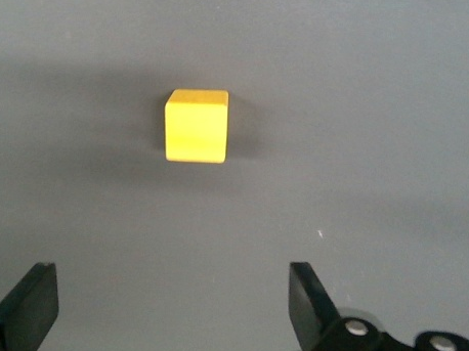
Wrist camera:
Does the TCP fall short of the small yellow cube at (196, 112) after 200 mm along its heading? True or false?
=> False
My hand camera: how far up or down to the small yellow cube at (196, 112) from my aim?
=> Up: 62 mm
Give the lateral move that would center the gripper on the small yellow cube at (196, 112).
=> Right: 16 mm
